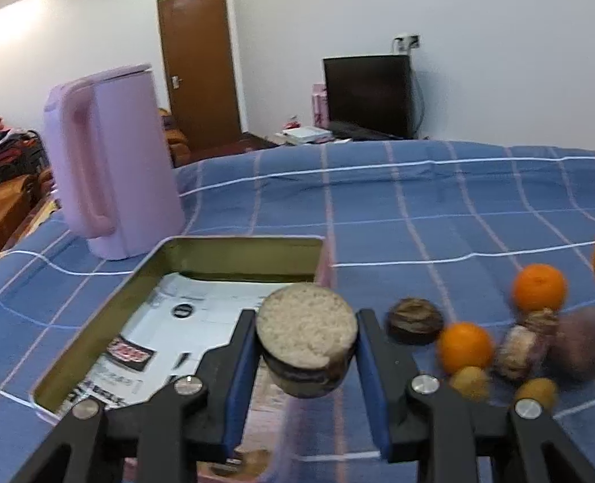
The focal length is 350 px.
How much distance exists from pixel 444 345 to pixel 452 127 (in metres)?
1.558

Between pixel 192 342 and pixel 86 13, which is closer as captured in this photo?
pixel 192 342

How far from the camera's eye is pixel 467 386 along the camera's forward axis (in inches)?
6.24

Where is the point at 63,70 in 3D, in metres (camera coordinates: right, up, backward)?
(-2.710, 1.929, -2.976)

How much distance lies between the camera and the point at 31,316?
0.268 meters

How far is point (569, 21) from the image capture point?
2.445 feet

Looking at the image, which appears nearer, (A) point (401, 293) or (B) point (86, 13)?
(A) point (401, 293)

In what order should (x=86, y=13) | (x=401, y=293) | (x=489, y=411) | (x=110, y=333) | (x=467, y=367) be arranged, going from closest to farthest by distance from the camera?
(x=489, y=411), (x=467, y=367), (x=110, y=333), (x=401, y=293), (x=86, y=13)

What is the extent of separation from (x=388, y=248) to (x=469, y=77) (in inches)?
53.79

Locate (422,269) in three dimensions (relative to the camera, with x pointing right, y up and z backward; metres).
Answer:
(0.111, -0.026, -0.294)

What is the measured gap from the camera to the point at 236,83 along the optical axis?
4036 millimetres

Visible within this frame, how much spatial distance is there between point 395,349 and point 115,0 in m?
4.548

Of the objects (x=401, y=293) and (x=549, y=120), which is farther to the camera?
(x=549, y=120)

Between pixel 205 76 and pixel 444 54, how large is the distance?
3.278 meters

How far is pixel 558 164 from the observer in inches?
15.48

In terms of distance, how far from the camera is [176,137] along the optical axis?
3.030m

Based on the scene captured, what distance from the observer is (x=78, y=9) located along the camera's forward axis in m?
2.753

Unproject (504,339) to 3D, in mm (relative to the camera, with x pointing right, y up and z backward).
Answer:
(122, -60, -175)

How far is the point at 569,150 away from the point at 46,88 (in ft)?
14.717

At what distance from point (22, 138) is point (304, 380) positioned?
4.182 metres

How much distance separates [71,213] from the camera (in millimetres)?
280

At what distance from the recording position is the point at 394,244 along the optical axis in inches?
13.28

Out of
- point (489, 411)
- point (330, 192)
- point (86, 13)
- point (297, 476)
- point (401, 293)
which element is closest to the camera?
point (489, 411)
